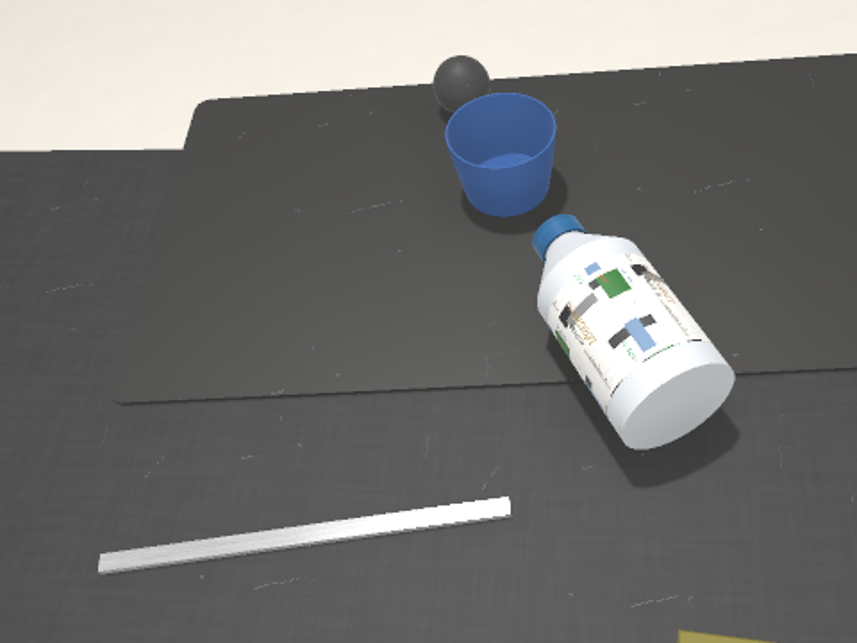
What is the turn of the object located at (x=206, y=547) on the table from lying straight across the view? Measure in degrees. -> 3
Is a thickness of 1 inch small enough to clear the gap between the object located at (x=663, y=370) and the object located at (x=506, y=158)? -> yes
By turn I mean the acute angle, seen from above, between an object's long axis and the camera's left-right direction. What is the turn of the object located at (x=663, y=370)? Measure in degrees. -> 67
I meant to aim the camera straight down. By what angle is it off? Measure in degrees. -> 38
